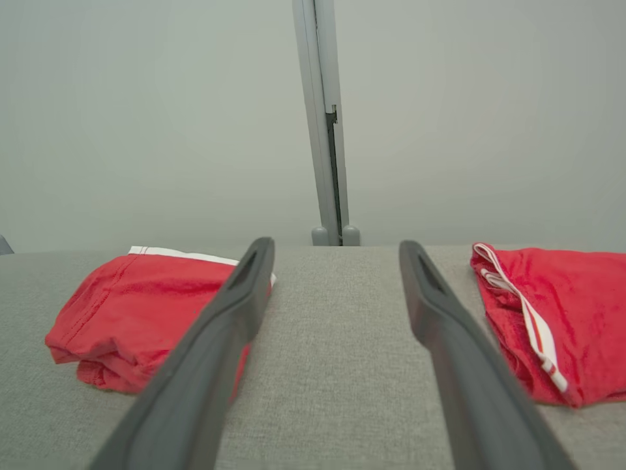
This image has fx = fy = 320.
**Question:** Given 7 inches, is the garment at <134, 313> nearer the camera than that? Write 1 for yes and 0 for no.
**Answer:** 0

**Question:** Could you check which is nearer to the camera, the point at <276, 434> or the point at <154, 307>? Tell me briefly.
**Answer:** The point at <276, 434> is closer.

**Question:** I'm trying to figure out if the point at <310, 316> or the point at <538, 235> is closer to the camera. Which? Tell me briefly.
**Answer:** The point at <310, 316>, it seems.

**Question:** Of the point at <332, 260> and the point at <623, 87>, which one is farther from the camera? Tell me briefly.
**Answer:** It would be the point at <623, 87>.

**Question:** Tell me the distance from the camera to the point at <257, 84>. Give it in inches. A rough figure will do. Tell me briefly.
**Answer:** The point at <257, 84> sits about 24 inches away.

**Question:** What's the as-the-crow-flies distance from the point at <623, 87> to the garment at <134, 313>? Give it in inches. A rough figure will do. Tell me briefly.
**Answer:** approx 29 inches

